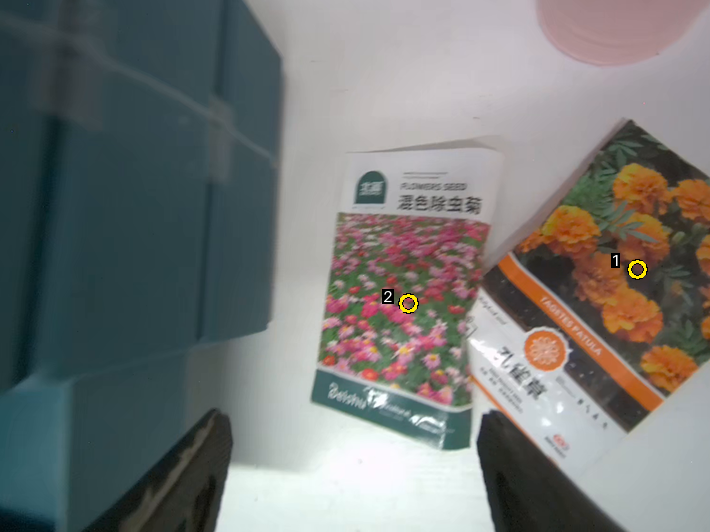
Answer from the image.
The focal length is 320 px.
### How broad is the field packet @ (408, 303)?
Approximately 9.6 centimeters.

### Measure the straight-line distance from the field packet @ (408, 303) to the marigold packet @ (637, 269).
Approximately 13.1 centimeters.

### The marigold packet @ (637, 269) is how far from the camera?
Approximately 18.2 centimeters.

